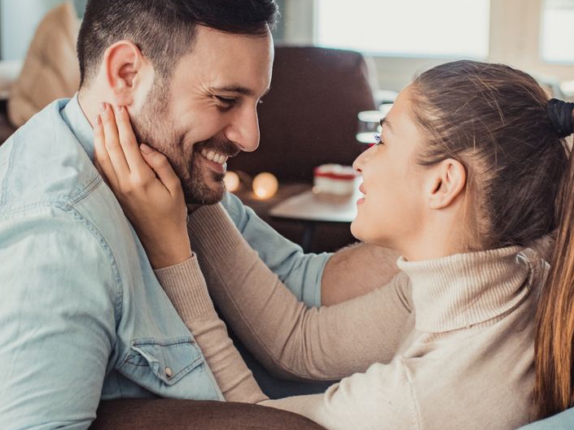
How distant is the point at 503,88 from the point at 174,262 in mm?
426

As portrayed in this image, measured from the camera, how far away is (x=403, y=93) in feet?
3.46

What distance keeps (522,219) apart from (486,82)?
160 millimetres

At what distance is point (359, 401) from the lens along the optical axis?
0.91m

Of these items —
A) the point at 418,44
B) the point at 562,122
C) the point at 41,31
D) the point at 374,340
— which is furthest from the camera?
the point at 418,44

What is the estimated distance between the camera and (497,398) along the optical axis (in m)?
0.89

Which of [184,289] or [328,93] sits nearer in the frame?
[184,289]

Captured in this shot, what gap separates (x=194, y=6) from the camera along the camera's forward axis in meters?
1.03

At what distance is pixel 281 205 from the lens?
2474mm

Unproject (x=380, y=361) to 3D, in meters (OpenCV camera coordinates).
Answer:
(0.13, 0.20, 1.20)

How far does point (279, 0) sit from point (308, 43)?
25cm

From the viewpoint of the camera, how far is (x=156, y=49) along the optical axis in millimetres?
1052

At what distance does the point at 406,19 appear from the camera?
13.8ft

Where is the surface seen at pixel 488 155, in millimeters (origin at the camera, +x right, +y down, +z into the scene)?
(221, -65, 975)

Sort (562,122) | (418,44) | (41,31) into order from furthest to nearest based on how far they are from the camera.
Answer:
(418,44), (41,31), (562,122)

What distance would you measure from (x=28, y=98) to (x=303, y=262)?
1.98 m

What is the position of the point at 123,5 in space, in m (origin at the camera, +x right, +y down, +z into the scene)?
(-0.19, -0.25, 1.07)

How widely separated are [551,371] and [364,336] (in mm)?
334

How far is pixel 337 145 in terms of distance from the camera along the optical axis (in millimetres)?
3340

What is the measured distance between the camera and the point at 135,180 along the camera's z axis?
1016 mm

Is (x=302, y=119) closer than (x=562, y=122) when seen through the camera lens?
No

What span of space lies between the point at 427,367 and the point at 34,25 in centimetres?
314
